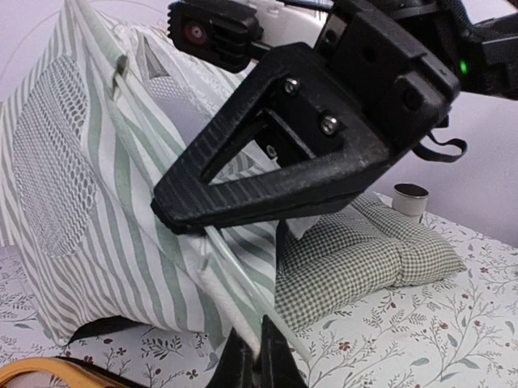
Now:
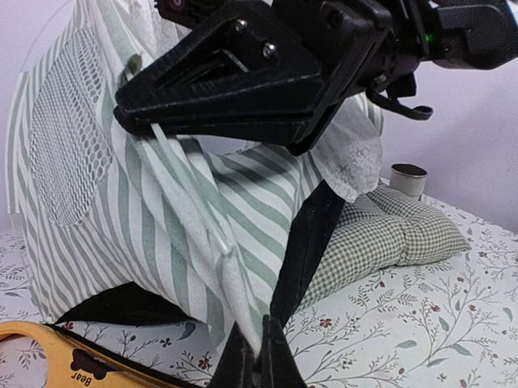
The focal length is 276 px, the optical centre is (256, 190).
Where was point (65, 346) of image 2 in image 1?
[94, 384]
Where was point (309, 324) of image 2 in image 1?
[329, 348]
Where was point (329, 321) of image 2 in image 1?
[347, 344]
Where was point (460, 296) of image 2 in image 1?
[465, 312]
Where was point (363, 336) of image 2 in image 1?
[380, 357]
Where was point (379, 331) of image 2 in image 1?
[394, 351]
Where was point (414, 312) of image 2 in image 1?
[425, 331]
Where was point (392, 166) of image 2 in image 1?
[395, 187]
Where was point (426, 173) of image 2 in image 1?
[427, 193]
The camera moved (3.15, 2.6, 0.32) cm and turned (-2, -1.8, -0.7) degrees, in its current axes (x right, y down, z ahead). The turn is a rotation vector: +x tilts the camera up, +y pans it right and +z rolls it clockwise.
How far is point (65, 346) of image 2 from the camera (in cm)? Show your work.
Same point in image 1: (94, 384)
Lens distortion: too large to triangulate
Depth by eye ≈ 18.1 cm
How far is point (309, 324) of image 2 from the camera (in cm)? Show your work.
Same point in image 1: (329, 348)
Lens distortion: too large to triangulate
Depth by eye ≈ 26.9 cm
